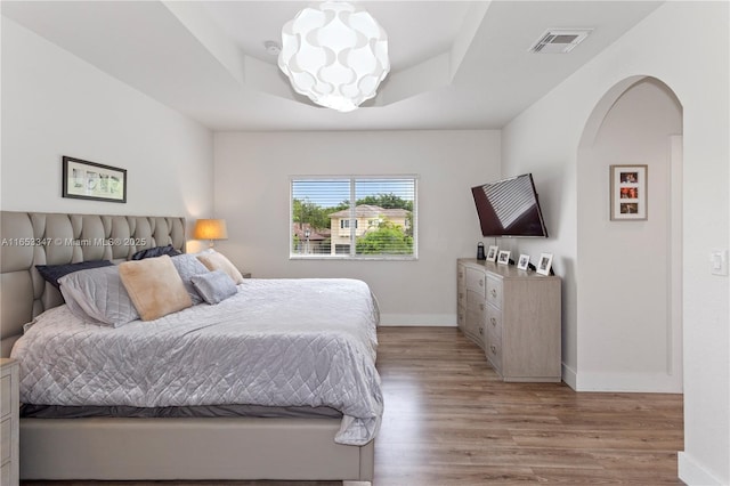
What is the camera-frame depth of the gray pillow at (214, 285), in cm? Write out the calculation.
Edges: (198, 294), (231, 277)
Actual size across the view: about 27.2 cm
Size in pixels = sqrt((231 - 198)^2 + (294 - 277)^2) = 37 px
Focal length: about 390 px
Depth = focal length * actual size / size in pixels = 390 * 27.2 / 37 = 286.7 cm
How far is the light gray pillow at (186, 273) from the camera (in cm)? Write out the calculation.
Edges: (180, 254), (203, 302)
Actual size across the view: about 40.2 cm
Size in pixels = sqrt((203 - 180)^2 + (302 - 254)^2) = 53 px
Depth = focal length * actual size / size in pixels = 390 * 40.2 / 53 = 295.8 cm
